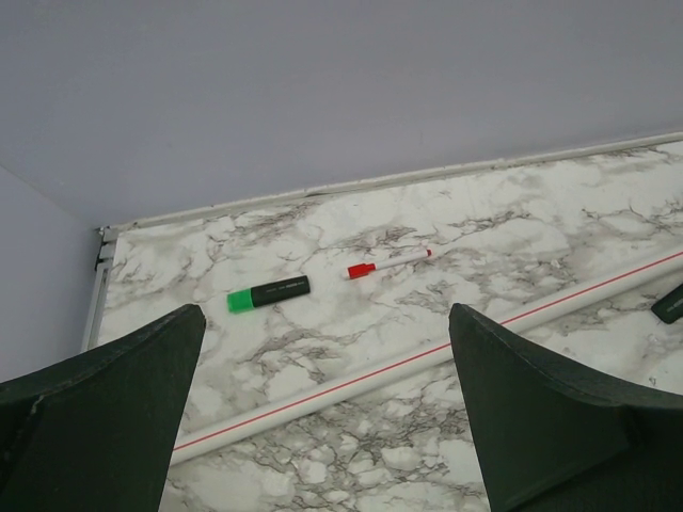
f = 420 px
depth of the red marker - 51.9 centimetres
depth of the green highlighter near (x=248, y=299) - 52.1 centimetres
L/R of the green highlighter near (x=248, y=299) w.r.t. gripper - left
